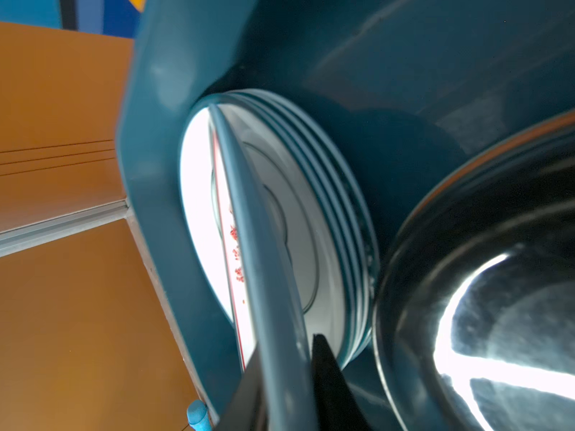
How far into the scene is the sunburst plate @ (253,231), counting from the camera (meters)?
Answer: 0.078 m.
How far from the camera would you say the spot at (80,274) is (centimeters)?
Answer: 63.4 cm.
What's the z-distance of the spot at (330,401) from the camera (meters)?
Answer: 0.064 m.
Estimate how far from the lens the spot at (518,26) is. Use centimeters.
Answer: 7.0 cm.
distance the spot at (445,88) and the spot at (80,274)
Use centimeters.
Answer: 82.6 cm.
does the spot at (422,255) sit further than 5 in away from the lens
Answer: No.
